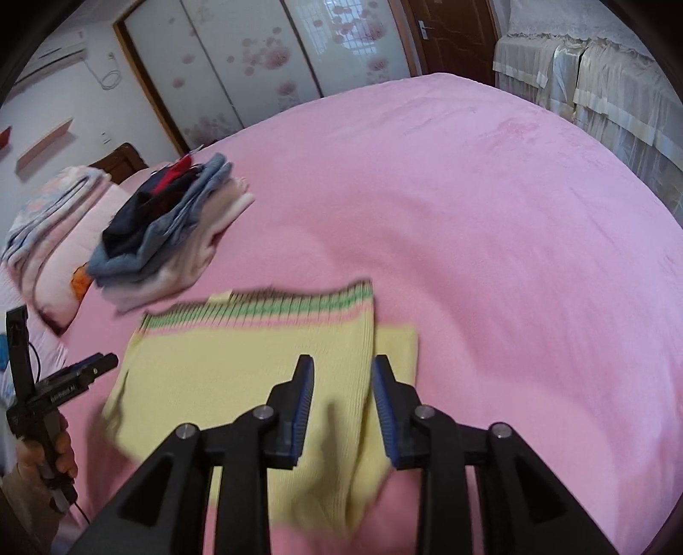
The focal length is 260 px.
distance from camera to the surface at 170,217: 29.1 centimetres
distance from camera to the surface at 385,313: 20.8 centimetres
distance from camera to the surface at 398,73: 139.8 centimetres
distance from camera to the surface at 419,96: 64.7 centimetres
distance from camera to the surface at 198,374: 20.9 centimetres
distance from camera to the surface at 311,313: 21.5 centimetres
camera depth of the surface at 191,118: 163.4 centimetres
